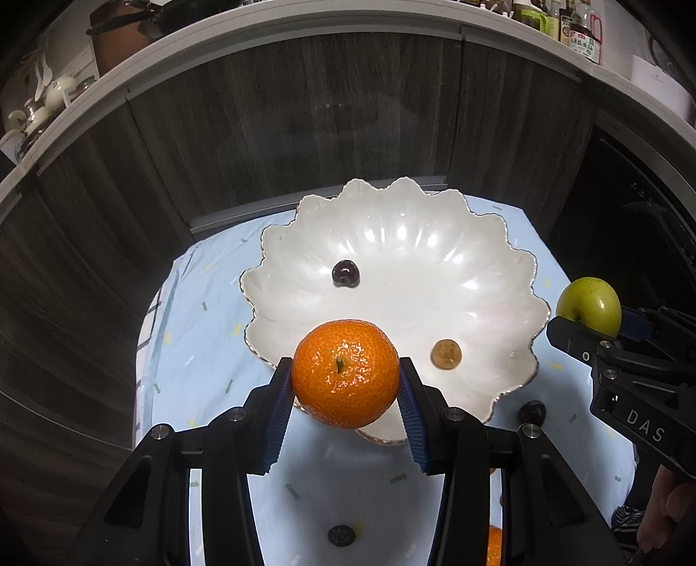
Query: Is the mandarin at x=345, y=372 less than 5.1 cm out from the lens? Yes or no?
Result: No
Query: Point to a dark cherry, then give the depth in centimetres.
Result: x=345, y=273, 28.3 cm
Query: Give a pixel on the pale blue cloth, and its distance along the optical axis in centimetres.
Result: x=195, y=348, 26.6 cm
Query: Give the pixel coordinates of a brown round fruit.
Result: x=446, y=355
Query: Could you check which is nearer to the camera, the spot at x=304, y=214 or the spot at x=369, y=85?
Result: From the camera's viewpoint, the closer of the spot at x=304, y=214 and the spot at x=369, y=85 is the spot at x=304, y=214.
